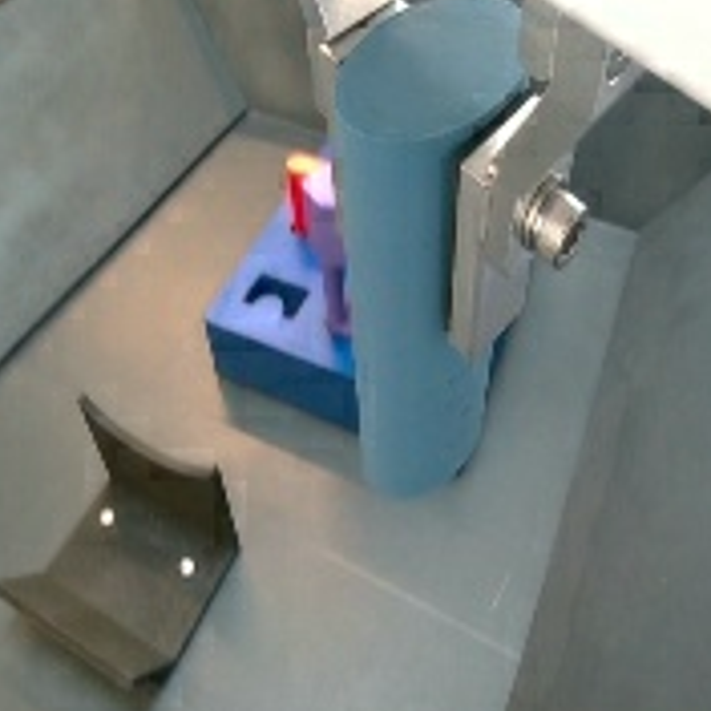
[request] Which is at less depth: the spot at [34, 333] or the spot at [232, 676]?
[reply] the spot at [232, 676]
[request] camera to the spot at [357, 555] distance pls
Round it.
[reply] 46 centimeters
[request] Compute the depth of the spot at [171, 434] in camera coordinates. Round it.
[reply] 53 centimeters
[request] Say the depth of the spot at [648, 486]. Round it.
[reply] 40 centimeters
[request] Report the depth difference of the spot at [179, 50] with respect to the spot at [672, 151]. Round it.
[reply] 19 centimeters
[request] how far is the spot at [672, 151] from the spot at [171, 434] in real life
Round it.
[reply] 50 centimeters
